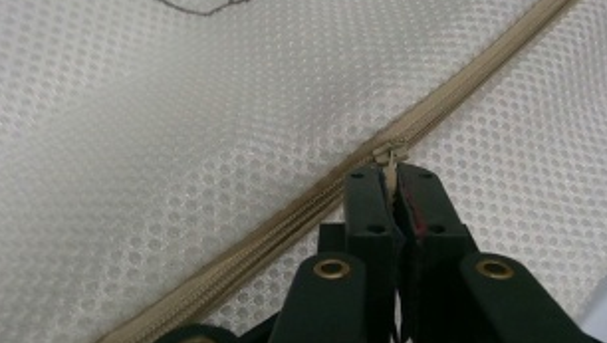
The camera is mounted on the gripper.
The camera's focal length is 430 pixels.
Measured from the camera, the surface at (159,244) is 10.6 cm away.
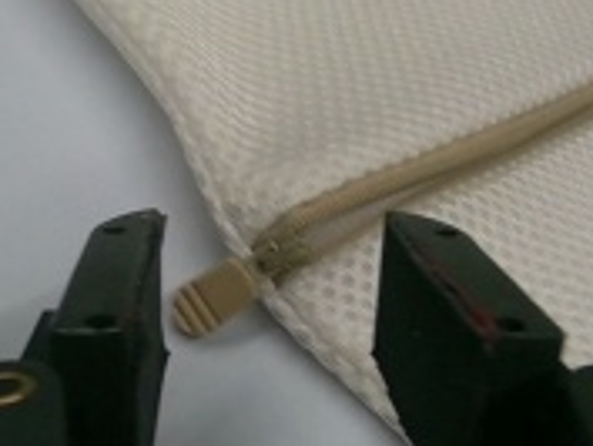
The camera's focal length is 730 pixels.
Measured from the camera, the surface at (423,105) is 18.2 cm away.
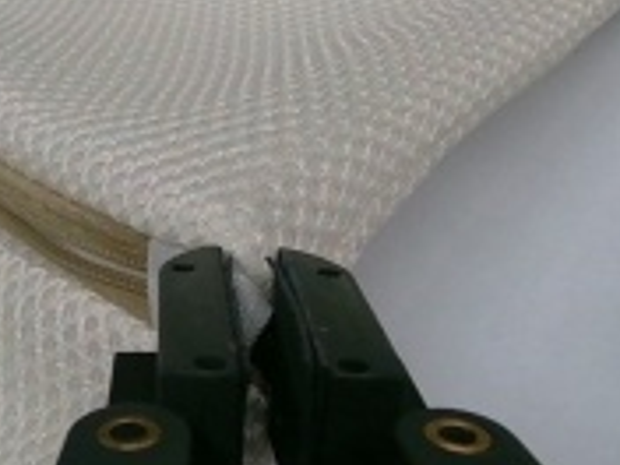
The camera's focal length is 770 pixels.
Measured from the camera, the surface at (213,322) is 8.4 cm away.
